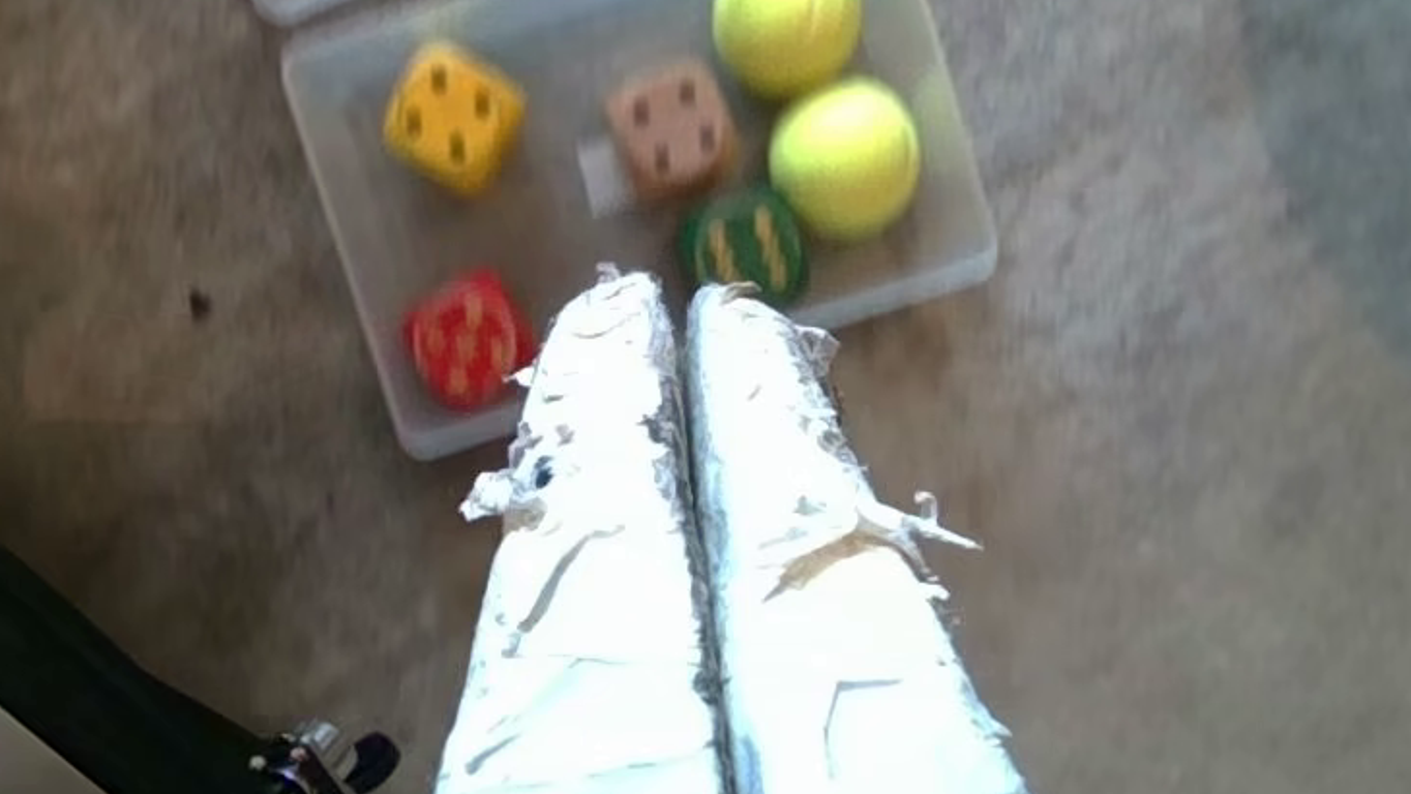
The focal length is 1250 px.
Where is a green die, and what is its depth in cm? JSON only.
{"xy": [740, 241], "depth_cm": 55.0}
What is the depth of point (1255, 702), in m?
0.63
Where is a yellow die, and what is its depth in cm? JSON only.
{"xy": [455, 101], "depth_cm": 54.5}
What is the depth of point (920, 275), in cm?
52.3
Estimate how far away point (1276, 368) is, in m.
0.61
